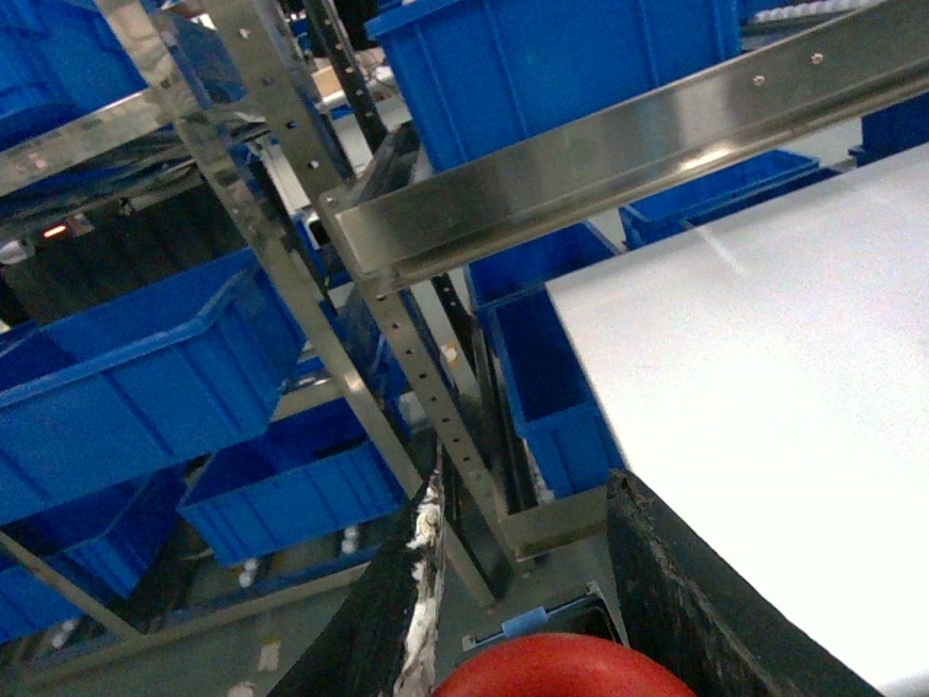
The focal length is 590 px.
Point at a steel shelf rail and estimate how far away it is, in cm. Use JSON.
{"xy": [862, 61], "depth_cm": 56.7}
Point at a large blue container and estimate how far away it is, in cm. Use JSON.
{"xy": [495, 73], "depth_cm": 54.6}
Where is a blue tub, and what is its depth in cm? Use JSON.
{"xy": [566, 413], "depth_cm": 84.6}
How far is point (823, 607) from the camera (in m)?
0.325
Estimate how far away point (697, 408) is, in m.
0.468
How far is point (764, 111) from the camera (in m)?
0.578
